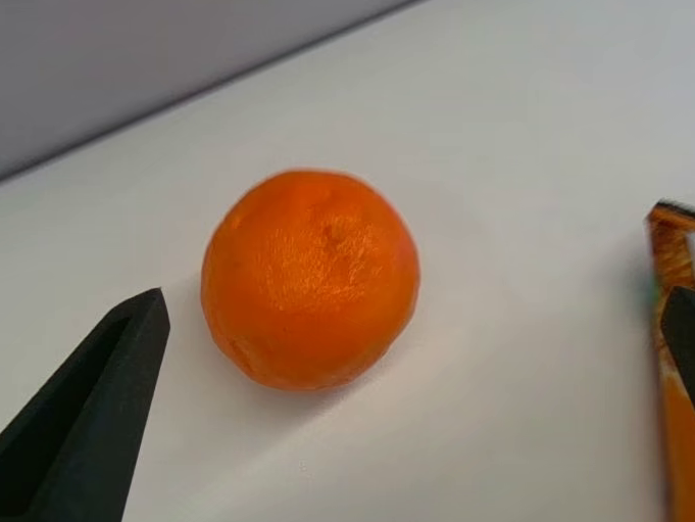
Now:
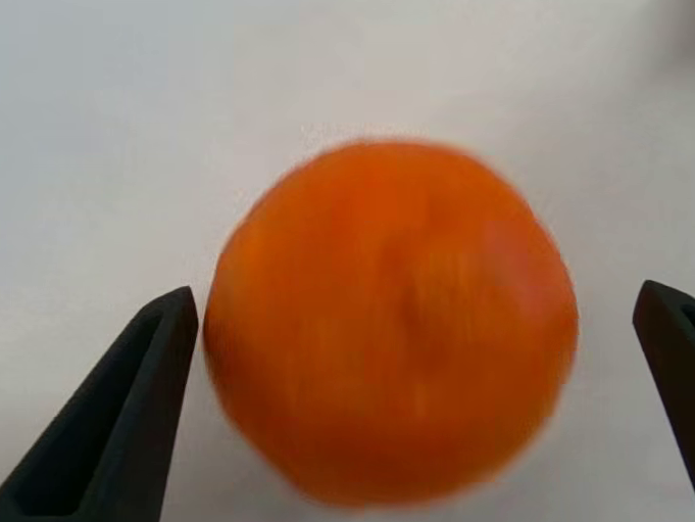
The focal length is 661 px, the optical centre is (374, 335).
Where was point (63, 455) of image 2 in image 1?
on the gripper
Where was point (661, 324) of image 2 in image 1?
on the gripper
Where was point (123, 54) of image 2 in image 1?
out of view
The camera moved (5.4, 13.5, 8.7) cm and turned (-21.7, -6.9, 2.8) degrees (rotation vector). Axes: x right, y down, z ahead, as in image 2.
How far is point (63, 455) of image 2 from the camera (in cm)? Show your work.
Match in image 1: it moves with the camera, so can't triangulate
Depth ≈ 8.3 cm
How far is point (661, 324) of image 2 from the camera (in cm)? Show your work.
Match in image 1: it moves with the camera, so can't triangulate
Depth ≈ 11.5 cm
